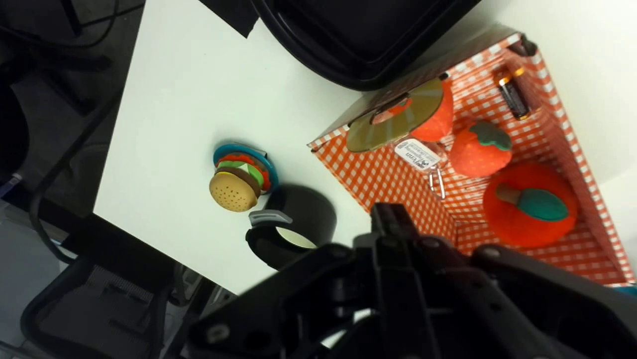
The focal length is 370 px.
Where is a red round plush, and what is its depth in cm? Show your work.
Location: (523, 231)
Edge pixels: (521, 164), (539, 246)
Size in pixels = √((539 − 521)² + (246 − 164)²) = 84 px
Physical size ≈ 8.3 cm
Depth = focal length × physical size ÷ size in pixels = 370 × 8.3 ÷ 84 = 36.6 cm
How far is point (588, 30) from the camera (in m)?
0.29
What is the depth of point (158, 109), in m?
0.49
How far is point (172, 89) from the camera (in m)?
0.46
